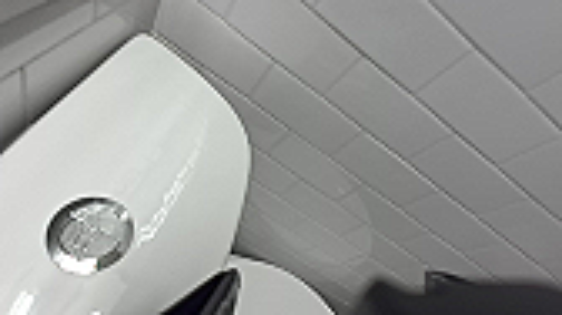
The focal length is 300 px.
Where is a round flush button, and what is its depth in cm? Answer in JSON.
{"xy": [88, 236], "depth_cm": 24.1}
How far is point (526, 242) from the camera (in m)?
0.469
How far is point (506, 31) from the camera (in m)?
0.295
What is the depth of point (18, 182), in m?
0.235
